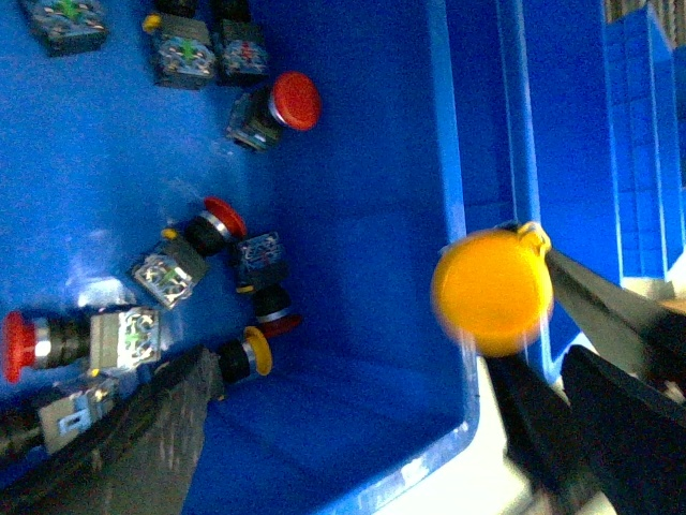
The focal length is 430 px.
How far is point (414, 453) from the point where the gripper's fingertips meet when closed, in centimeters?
16.2

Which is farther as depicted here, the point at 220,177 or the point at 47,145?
the point at 220,177

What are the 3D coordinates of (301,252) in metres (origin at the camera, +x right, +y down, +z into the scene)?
(-0.034, -0.009, 0.359)

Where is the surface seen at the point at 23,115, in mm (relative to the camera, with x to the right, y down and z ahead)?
(-194, -90, 257)

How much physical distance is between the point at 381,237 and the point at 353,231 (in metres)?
0.028

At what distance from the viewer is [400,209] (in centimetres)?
28.6

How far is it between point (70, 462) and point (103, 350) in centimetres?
22.2

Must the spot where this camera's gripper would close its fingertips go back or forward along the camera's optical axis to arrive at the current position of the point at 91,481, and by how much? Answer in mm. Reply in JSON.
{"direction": "back", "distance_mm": 42}

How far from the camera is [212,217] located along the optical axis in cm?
30.9

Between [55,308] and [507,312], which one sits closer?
[507,312]

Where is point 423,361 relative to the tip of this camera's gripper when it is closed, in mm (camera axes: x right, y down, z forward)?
(45, 44, 183)

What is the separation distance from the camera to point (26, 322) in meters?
0.239

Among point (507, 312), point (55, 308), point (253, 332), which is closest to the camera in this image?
point (507, 312)

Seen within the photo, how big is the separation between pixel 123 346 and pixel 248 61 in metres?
0.231

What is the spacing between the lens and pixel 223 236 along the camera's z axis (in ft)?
1.024

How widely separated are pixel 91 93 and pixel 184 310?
159 mm

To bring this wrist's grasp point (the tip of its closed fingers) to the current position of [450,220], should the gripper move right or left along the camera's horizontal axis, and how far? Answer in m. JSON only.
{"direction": "right", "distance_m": 0.057}

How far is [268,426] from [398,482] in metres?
0.095

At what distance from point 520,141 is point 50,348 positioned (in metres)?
0.343

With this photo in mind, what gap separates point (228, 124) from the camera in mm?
350

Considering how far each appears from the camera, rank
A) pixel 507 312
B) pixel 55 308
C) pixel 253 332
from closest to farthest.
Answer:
pixel 507 312 → pixel 55 308 → pixel 253 332

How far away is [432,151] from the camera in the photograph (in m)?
0.263

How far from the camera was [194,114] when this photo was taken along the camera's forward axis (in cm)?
33.1

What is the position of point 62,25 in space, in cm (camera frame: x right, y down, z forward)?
(-16.7, -14.2, 25.4)

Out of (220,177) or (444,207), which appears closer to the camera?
(444,207)

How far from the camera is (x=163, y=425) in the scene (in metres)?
0.074

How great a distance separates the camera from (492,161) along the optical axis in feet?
1.123
